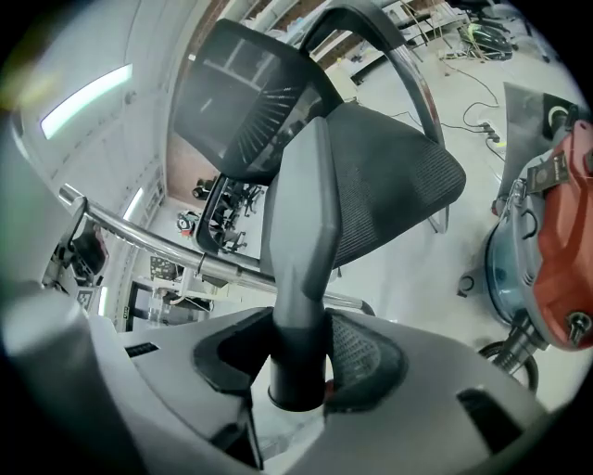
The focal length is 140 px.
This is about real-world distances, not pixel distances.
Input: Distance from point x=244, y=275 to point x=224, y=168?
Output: 46 cm
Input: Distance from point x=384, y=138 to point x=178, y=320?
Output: 598 cm
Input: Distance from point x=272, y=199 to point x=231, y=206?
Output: 223 cm
